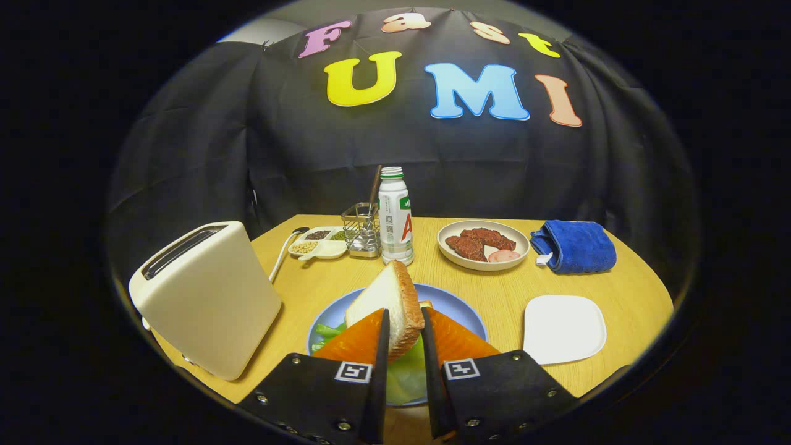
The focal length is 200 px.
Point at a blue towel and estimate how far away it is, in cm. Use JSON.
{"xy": [558, 237], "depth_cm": 30.9}
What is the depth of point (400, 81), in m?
0.541
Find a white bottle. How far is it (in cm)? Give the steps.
Pixel: (393, 193)
Opposite edges: (379, 217), (410, 215)
Size in pixels = sqrt((410 - 379)**2 + (217 - 215)**2) = 31 px
Physical size ~ 5.3 cm
Distance from the camera = focal length * physical size / size in pixels = 200 * 5.3 / 31 = 34.2 cm
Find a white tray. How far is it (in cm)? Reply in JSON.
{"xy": [330, 249], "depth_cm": 43.0}
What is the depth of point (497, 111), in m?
0.515
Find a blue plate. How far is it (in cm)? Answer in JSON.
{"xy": [446, 301], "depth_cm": 23.9}
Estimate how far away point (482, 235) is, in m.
0.447
